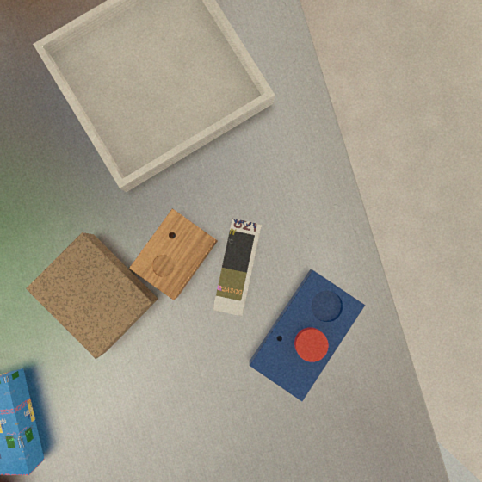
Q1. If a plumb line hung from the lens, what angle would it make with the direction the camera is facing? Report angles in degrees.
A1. 3

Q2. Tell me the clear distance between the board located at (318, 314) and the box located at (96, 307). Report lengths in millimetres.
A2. 105

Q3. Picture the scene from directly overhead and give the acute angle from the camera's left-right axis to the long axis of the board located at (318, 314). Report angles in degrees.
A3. 56

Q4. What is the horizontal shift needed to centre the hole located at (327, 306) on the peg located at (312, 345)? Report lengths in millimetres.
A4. 37

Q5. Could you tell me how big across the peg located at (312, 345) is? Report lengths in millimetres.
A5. 29

